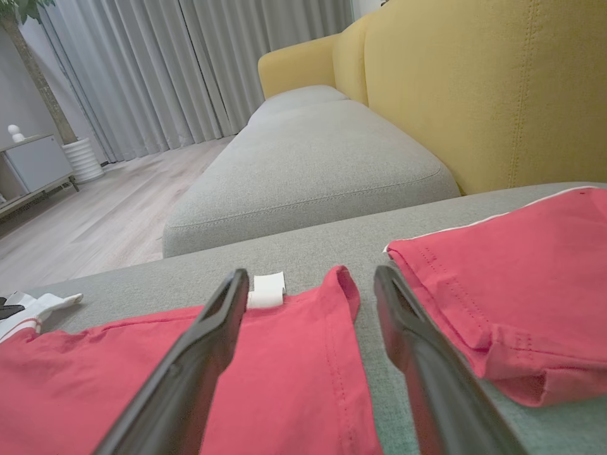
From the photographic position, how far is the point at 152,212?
1.74 metres

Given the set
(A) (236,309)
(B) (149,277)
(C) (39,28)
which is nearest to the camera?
(A) (236,309)

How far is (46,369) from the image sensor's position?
7.93 inches

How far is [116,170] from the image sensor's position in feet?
10.34

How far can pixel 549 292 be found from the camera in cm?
15.2

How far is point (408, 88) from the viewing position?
805 mm

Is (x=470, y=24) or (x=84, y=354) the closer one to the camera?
(x=84, y=354)

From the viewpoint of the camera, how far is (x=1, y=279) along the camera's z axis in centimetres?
136.9

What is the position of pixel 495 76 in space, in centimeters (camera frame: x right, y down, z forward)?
(26.8, -21.1, 44.0)

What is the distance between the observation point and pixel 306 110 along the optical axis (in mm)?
1268

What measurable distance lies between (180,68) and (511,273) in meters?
3.75

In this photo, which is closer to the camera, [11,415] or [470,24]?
[11,415]

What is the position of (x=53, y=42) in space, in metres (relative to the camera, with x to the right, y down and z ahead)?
(-2.466, -1.827, 3.120)

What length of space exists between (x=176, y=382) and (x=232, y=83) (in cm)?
366.7

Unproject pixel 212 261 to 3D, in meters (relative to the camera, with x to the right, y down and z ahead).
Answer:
(-0.095, 0.036, 0.323)

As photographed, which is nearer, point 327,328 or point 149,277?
point 327,328

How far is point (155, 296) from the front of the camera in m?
0.28

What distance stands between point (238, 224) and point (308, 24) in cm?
324.1

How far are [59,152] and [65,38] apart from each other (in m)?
1.44

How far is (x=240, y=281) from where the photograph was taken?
100 mm

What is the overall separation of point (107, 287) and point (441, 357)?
0.35 m

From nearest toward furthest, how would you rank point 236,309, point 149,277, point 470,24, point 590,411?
point 236,309
point 590,411
point 149,277
point 470,24

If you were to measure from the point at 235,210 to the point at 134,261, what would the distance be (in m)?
0.88
